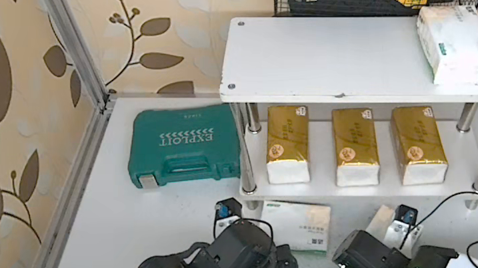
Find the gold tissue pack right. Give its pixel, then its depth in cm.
(422, 157), 93.3 cm
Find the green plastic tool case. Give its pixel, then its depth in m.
(187, 143), 1.070 m
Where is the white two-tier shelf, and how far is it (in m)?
(325, 65), 0.796 m
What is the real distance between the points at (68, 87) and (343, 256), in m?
0.826
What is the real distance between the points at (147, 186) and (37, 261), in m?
0.264
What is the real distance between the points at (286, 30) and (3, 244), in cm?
63.9
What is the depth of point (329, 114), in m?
1.032
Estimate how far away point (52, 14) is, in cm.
105.2
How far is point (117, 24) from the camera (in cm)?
111.0
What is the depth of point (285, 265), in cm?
67.6
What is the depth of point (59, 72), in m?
1.102
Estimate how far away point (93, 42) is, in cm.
114.7
